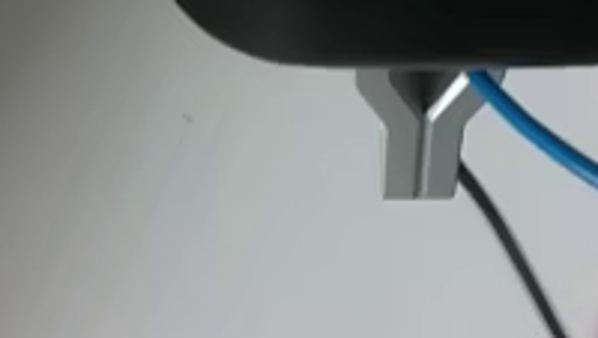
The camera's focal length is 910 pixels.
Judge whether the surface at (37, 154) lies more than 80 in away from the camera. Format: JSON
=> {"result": false}
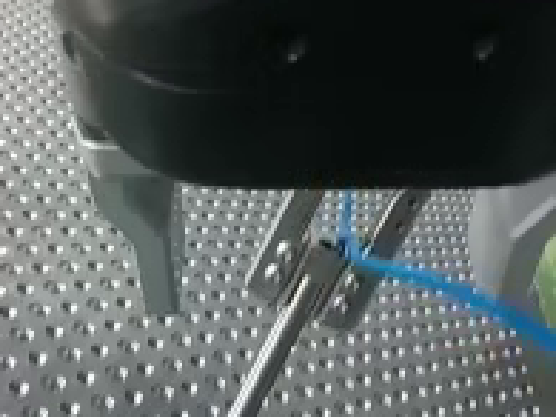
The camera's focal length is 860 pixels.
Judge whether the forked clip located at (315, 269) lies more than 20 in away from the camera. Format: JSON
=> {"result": false}
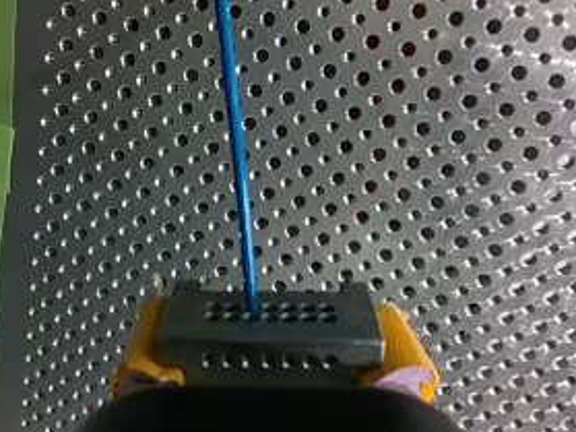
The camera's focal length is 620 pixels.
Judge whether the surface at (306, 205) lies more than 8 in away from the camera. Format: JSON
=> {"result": true}
